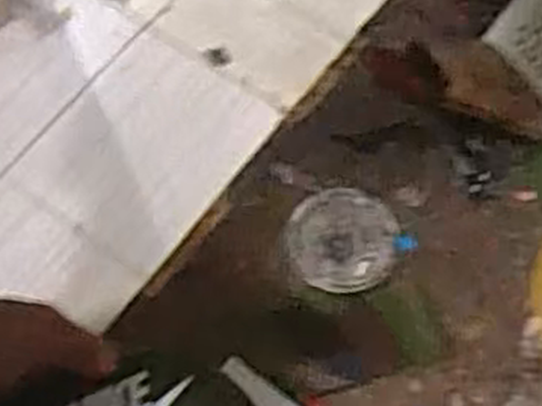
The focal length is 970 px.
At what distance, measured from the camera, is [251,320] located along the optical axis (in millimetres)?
916

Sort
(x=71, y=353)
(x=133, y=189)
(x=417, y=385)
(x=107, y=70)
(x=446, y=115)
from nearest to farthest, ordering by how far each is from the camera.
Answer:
(x=71, y=353)
(x=417, y=385)
(x=446, y=115)
(x=133, y=189)
(x=107, y=70)

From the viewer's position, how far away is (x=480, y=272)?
36.63 inches

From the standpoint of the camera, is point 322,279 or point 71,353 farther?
point 322,279

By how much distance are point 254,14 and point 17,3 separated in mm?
523

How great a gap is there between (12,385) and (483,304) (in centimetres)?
49.0

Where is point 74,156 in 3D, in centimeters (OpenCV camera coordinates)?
(-37.4, -8.9, 183.6)

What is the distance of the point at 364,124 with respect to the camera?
100.3 cm

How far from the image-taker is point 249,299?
928 mm

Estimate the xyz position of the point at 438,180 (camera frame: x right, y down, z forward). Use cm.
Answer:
(16.6, -2.3, 97.4)

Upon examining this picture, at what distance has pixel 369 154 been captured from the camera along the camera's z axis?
99.6 centimetres

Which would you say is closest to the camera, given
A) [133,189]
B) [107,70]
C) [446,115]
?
[446,115]

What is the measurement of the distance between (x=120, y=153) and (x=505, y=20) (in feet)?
3.37

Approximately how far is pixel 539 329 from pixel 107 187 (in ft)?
3.43

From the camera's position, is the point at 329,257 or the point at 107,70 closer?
the point at 329,257

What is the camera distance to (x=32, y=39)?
2.02 m

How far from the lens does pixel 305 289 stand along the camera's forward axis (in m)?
0.93

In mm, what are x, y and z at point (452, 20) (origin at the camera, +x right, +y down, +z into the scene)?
(184, -186, 996)

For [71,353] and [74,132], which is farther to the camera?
[74,132]

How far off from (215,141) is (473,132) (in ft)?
2.90

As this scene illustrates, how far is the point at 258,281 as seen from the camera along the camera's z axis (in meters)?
0.93

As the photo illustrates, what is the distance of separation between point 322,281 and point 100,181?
95.0 cm

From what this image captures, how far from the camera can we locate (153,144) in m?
1.83
